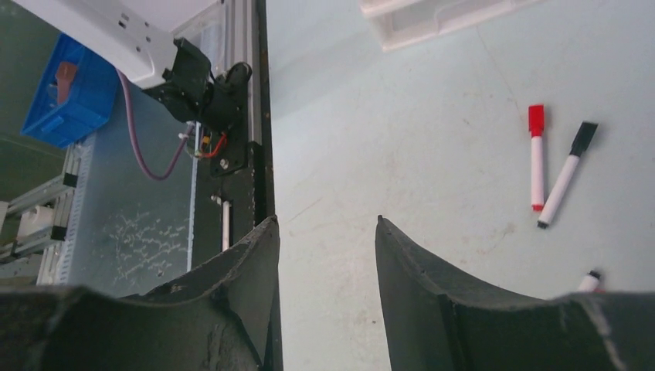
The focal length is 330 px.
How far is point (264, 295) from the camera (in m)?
0.111
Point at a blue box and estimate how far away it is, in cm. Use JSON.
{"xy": [60, 124], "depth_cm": 72.2}
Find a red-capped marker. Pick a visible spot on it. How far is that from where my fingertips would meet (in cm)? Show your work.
Where the fingertips would meet: pixel (326, 223), depth ≈ 14.9 cm
Red-capped marker: pixel (535, 111), depth ≈ 32.1 cm
Ahead = object depth - fingertip depth = 32.1 - 14.9 = 17.2 cm
Right of the fingertips ≈ 20.1 cm
Down from the fingertips ≈ -8.9 cm
Straight-line distance = √(ahead² + right² + down²) = √(17.2² + 20.1² + (-8.9)²) = 27.9 cm
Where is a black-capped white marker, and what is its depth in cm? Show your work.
Position in the image: (588, 127)
Edges: (539, 227), (591, 122)
Apparent span = √((591 - 539)² + (227 - 122)²) = 117 px
Actual span ≈ 10.5 cm
Distance = focal length · actual span / apparent span = 330 · 10.5 / 117 = 29.6 cm
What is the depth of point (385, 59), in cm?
44.1
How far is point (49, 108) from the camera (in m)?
0.782
